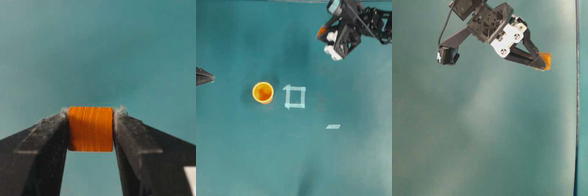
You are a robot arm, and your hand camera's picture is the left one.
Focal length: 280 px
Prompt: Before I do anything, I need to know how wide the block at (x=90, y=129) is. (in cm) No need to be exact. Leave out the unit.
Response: 2

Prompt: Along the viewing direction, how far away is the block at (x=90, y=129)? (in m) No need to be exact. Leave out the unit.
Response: 0.14

